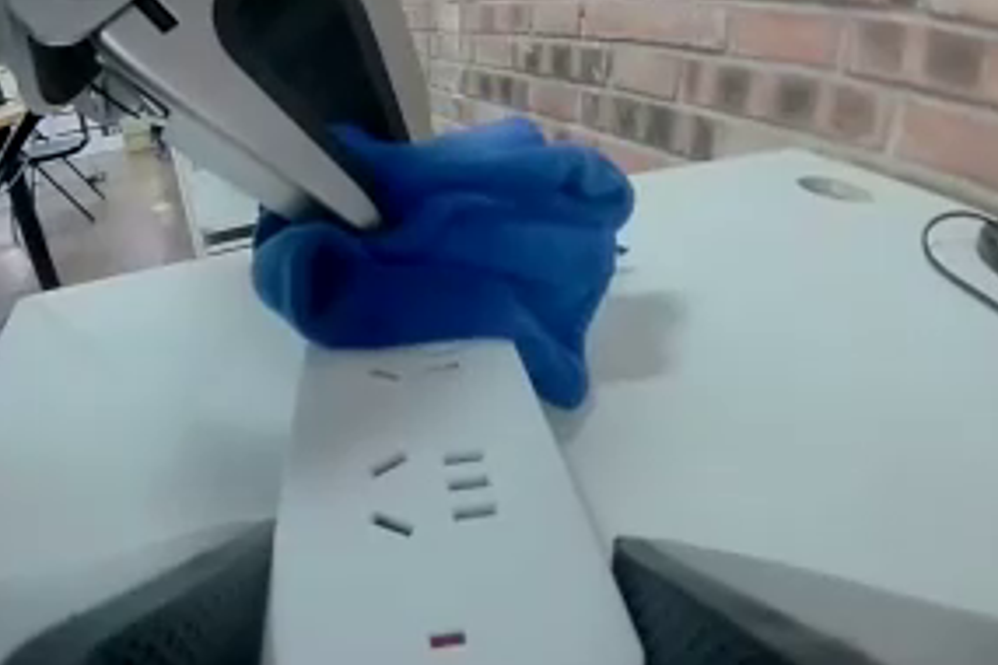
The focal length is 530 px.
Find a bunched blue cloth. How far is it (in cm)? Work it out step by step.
Pixel: (439, 253)
Endpoints: (413, 344), (469, 131)
Size in pixels = sqrt((469 - 413)^2 + (344 - 131)^2) = 220 px
True size: about 6.5 cm
Depth = focal length * true size / size in pixels = 530 * 6.5 / 220 = 15.7 cm
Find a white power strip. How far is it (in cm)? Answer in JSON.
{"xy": [432, 509], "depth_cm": 9.3}
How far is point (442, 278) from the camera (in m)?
0.149
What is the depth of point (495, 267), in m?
0.149
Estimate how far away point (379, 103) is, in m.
0.167
